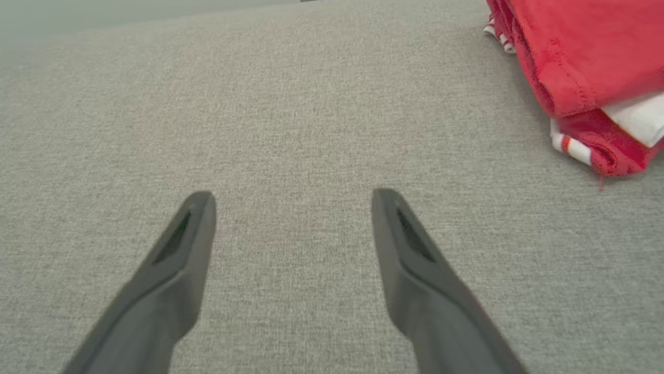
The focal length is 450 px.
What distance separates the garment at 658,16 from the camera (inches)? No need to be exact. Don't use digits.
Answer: Nine inches.
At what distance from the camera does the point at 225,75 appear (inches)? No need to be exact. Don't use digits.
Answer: Thirteen inches.
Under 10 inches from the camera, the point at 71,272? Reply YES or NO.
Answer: YES.
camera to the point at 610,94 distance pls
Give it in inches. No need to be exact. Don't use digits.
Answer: Nine inches.
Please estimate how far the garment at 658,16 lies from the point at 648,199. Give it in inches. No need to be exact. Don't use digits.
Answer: Four inches.
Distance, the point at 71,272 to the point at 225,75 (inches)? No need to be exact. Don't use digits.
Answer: Seven inches.
